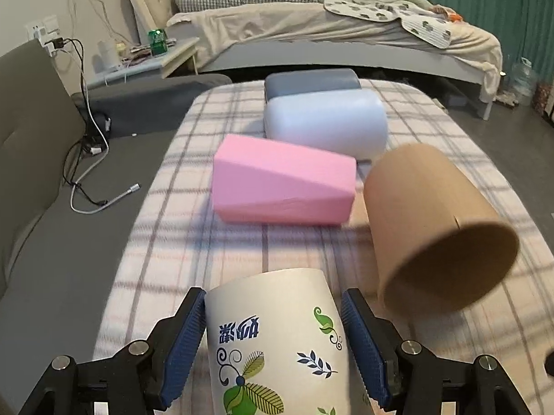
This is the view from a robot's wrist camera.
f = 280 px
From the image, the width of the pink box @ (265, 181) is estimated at 5.7 cm.
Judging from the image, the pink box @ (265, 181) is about 9.4 cm long.
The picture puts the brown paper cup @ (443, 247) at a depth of 16.5 cm.
